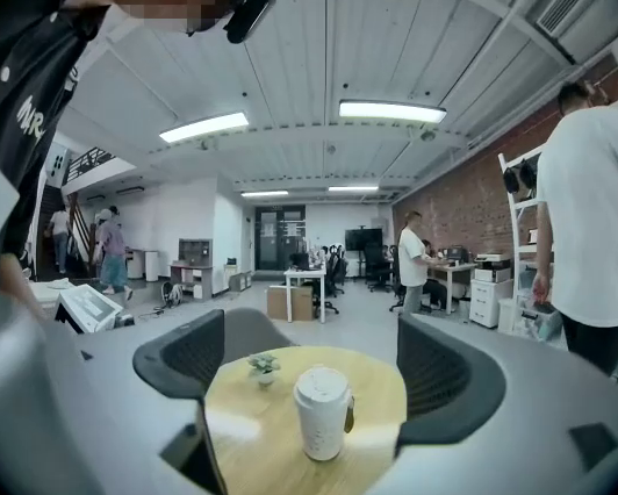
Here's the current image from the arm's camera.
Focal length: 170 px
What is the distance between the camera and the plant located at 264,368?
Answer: 46 cm
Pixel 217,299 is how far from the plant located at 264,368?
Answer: 373 cm
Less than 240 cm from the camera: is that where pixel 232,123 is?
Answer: yes
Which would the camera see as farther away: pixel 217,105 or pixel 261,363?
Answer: pixel 217,105
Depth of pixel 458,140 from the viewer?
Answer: 209 cm
